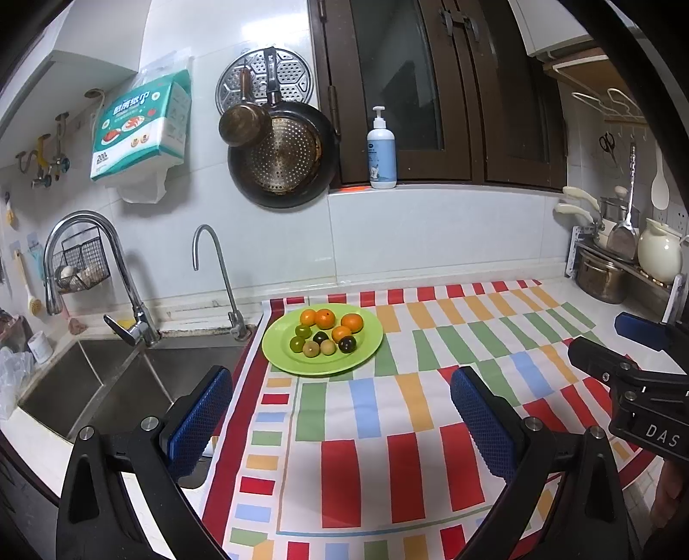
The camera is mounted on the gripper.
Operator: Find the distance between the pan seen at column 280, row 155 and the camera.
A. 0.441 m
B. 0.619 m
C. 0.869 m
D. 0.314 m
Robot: A
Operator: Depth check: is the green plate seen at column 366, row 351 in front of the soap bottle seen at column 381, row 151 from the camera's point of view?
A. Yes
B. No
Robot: A
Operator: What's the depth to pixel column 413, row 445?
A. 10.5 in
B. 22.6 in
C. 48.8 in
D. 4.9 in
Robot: A
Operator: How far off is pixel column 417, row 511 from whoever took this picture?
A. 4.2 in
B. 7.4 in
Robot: B
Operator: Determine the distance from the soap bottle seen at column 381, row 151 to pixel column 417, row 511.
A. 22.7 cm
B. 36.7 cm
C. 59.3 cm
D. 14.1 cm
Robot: C
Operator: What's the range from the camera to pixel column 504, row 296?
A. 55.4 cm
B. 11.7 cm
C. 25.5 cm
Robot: A
